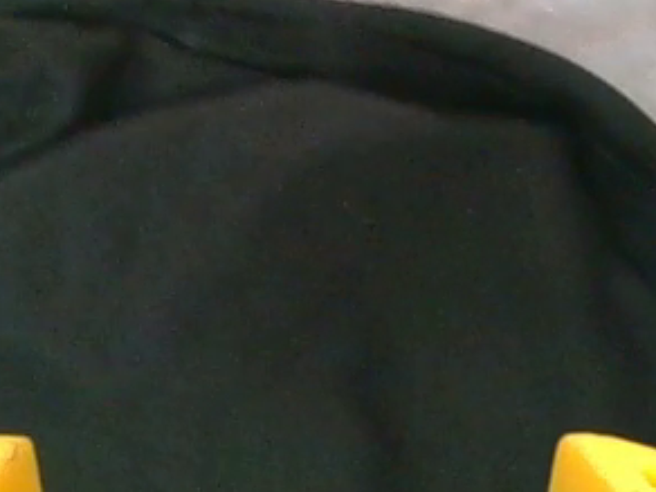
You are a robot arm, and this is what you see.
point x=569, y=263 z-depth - 21.9 cm
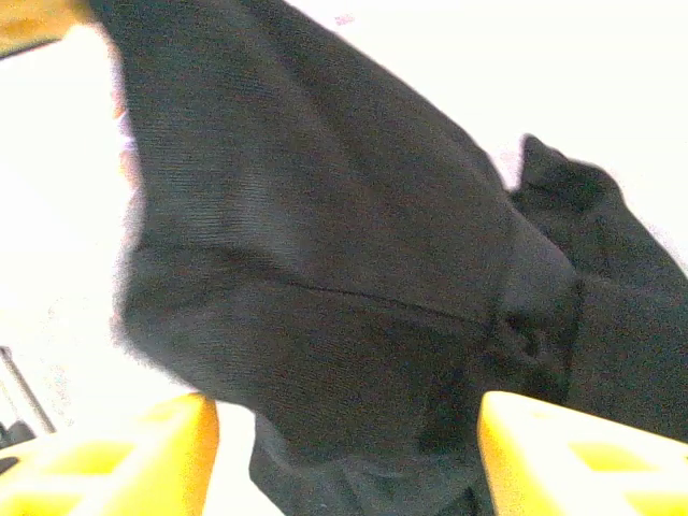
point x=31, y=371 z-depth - 54.4 cm
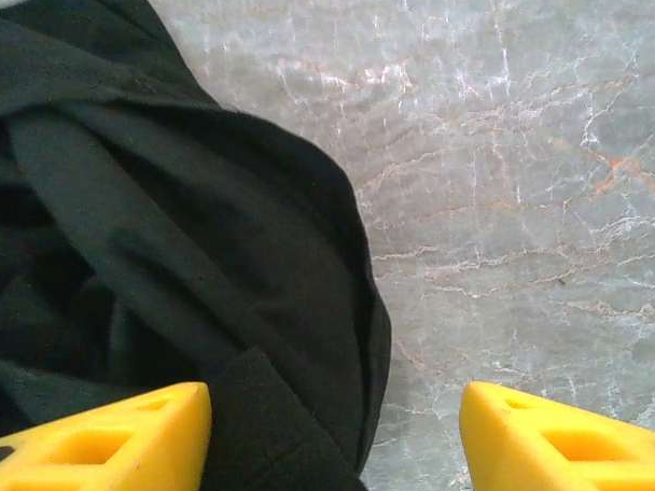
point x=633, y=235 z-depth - 22.7 cm
